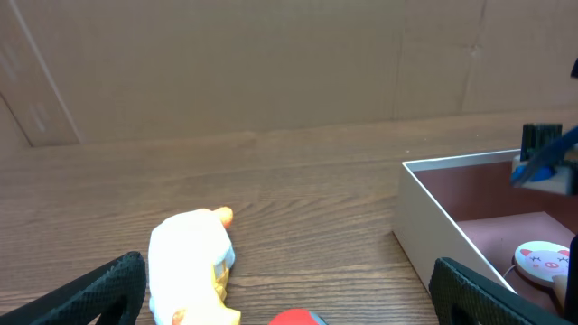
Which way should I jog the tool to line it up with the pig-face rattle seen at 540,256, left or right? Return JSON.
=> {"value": "right"}
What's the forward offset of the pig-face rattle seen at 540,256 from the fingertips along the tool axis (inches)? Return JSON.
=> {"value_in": 5.5}
